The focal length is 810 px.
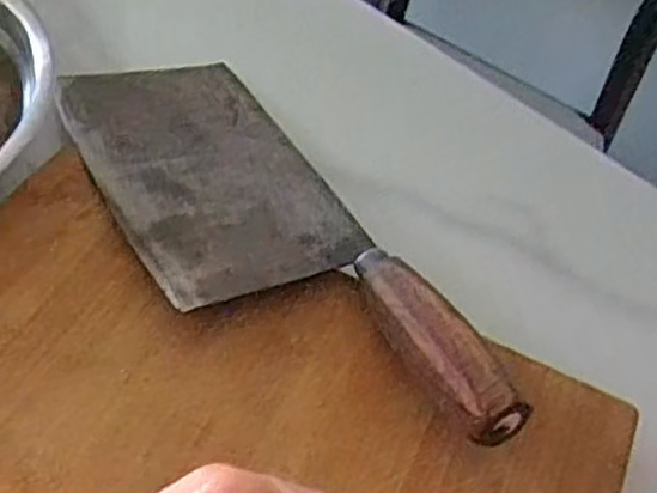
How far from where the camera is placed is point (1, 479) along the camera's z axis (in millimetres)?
289

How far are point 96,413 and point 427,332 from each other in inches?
5.21

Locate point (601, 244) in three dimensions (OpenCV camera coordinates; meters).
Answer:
(0.164, -0.001, 0.498)

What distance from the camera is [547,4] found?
3.344 ft

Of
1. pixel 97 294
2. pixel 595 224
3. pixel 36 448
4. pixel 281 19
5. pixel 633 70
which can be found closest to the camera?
pixel 36 448

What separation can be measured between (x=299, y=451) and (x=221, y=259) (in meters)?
0.091

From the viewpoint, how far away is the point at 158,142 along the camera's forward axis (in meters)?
0.414

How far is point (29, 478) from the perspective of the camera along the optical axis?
11.45 inches

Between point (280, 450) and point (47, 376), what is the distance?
9.6cm

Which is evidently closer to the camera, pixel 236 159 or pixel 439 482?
pixel 439 482

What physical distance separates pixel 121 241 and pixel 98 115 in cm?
9.8

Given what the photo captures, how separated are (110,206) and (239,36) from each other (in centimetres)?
28.4

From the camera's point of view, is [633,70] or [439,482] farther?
[633,70]

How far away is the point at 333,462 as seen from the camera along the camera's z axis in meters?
0.314

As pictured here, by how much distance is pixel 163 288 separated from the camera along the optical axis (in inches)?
13.39

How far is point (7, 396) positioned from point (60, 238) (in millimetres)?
79

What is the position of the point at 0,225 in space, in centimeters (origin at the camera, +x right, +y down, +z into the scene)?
(-14.8, -0.9, 36.2)

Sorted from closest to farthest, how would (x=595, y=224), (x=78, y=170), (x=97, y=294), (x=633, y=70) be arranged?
(x=97, y=294) < (x=78, y=170) < (x=595, y=224) < (x=633, y=70)

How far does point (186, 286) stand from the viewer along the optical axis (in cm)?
34.0

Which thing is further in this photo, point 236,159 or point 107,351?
point 236,159

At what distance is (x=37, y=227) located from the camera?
36.1cm

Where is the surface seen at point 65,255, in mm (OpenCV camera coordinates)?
(-115, 4, 352)

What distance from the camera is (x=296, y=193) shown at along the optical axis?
401 millimetres
